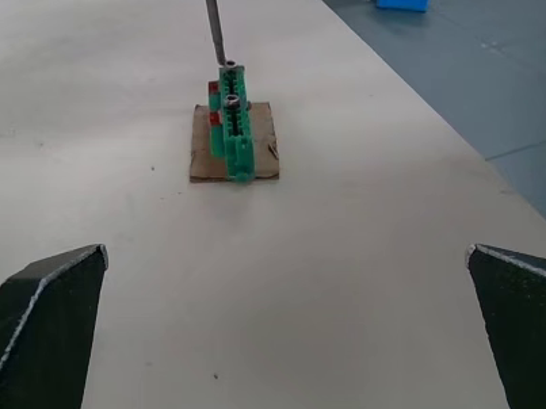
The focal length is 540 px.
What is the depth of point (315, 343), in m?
0.123
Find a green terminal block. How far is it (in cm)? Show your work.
Location: (226, 94)
Opposite edges: (209, 124), (250, 120)
Apparent span = sqrt((250 - 209)**2 + (124 - 120)**2) = 41 px
Actual span ~ 1.3 cm
Depth = focal length * actual span / apparent span = 540 * 1.3 / 41 = 17.1 cm
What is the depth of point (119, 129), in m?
0.184
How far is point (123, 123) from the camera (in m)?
0.186
